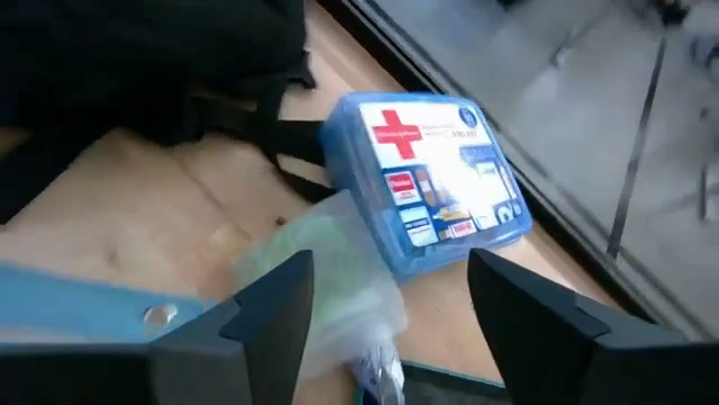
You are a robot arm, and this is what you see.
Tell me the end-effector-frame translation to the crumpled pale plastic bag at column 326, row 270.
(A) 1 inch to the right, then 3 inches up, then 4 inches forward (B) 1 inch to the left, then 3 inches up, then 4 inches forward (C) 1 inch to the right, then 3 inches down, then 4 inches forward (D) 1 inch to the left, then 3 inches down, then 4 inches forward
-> D
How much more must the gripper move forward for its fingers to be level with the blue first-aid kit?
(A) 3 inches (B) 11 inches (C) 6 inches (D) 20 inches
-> C
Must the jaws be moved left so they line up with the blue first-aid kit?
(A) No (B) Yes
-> A
